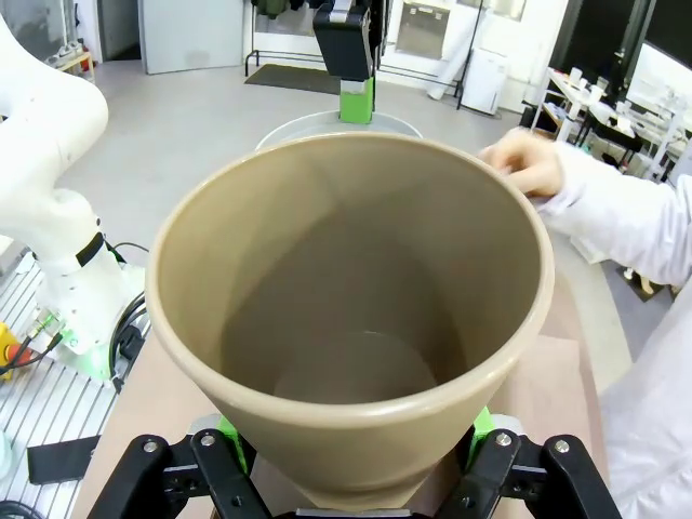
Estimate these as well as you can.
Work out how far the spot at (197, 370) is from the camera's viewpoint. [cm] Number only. 6.1
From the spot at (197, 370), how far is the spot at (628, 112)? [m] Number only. 3.068
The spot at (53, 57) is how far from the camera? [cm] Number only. 198.4
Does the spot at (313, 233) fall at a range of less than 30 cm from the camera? Yes
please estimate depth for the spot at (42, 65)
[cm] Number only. 34.6
